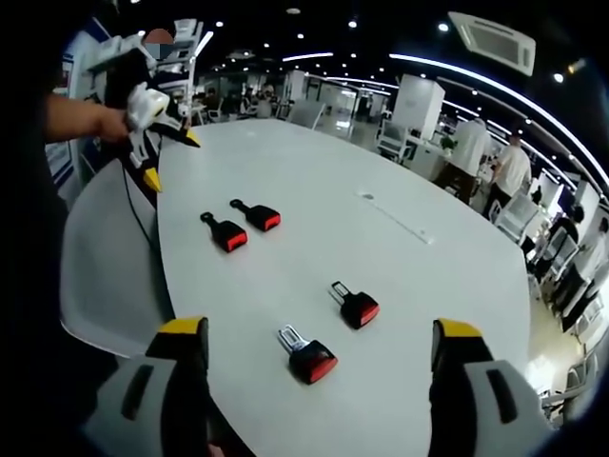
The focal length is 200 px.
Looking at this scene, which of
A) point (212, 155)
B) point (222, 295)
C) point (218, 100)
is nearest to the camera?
point (222, 295)

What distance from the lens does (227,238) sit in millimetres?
347

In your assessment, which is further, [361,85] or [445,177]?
[361,85]

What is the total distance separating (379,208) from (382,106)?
6.237 m

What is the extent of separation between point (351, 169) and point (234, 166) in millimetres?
482

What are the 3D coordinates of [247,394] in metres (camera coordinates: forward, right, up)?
(0.179, -0.078, -0.197)

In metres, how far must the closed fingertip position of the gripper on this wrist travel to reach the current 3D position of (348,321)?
0.185

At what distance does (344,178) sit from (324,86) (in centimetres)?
612.0

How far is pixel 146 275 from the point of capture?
0.260 meters

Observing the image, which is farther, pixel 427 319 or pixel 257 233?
pixel 257 233

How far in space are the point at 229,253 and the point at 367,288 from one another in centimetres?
26.3

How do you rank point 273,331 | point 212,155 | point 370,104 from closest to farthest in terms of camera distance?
1. point 273,331
2. point 212,155
3. point 370,104

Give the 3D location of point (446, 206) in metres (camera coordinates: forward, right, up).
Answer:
(0.740, 0.597, 0.120)

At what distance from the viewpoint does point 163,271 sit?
0.307 m

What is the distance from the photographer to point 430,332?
0.909 ft

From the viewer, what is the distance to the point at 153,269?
0.298 metres

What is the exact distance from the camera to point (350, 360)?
23.6cm

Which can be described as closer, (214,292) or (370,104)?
(214,292)

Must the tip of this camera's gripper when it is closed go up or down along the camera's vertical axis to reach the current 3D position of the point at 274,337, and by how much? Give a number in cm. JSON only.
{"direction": "down", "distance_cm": 8.3}

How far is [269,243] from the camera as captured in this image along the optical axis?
39.9 cm

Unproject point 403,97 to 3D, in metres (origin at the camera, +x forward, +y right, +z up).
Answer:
(4.131, 2.510, 3.690)

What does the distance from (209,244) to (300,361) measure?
28.2 cm

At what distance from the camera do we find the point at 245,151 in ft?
2.759

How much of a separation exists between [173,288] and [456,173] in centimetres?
298.4

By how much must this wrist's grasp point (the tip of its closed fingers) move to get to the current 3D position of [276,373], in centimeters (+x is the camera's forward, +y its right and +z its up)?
(8.4, -4.9, -11.7)

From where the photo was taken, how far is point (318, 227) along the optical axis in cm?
46.6

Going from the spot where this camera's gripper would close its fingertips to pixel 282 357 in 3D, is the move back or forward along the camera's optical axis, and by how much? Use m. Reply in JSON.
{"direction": "forward", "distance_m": 0.104}
